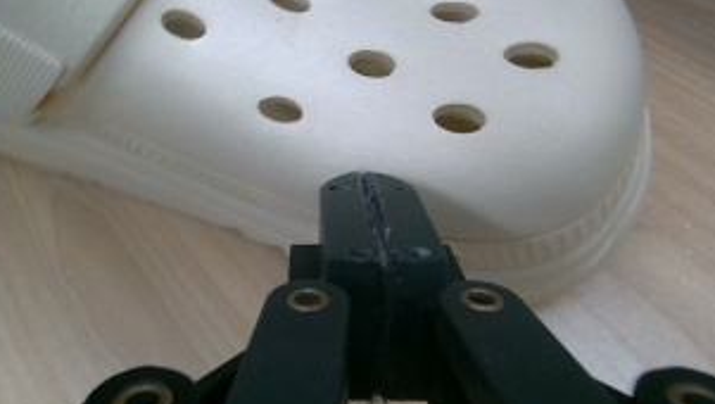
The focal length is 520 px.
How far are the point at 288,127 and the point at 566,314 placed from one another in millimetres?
88

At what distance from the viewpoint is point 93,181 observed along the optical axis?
7.24 inches

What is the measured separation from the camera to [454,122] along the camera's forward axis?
11.9 centimetres

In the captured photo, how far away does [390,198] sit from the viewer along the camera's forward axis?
3.77 inches

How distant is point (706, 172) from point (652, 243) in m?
0.028

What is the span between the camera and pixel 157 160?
149 mm

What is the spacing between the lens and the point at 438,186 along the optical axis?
10.7 centimetres

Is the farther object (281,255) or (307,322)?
(281,255)

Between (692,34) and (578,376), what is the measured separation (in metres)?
0.159

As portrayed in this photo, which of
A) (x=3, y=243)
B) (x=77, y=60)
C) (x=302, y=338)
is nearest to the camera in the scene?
(x=302, y=338)

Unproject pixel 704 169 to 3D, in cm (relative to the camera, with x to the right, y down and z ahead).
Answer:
(10.0, -0.9, 15.5)

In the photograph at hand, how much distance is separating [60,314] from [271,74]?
115mm

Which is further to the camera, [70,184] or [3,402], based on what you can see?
[70,184]

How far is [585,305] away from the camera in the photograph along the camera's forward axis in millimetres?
143

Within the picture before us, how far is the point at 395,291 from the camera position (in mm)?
77

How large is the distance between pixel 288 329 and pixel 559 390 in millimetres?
31

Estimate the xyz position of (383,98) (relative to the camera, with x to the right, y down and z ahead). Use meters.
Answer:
(0.006, -0.023, 0.115)

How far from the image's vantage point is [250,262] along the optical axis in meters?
0.164

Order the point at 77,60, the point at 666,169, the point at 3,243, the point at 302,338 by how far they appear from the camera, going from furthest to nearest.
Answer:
the point at 3,243, the point at 666,169, the point at 77,60, the point at 302,338

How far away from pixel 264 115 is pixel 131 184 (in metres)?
0.082

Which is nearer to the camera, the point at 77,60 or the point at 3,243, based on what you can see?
the point at 77,60

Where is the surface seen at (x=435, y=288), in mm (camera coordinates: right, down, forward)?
(12, 13, 78)

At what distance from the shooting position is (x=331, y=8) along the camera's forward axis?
5.36 inches
